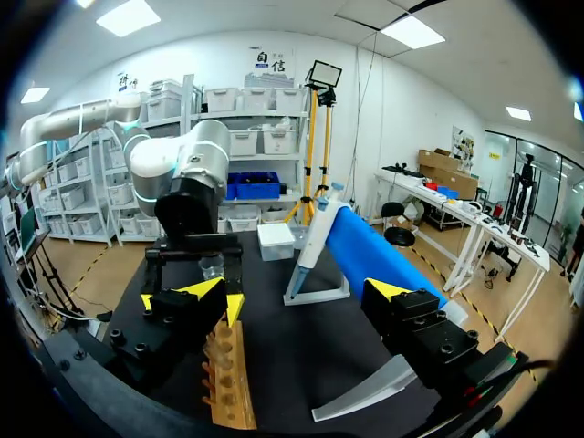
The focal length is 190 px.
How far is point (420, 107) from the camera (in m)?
2.412
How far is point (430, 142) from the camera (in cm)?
271.2
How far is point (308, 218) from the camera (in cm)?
206.7
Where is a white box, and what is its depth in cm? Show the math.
Pixel: (276, 237)
Endpoints: (260, 243), (294, 239)
Span in pixels = √((294 - 260)² + (243 - 239)²) = 34 px
Actual span ≈ 10.3 cm
Distance = focal length · actual span / span in pixels = 190 · 10.3 / 34 = 57.6 cm
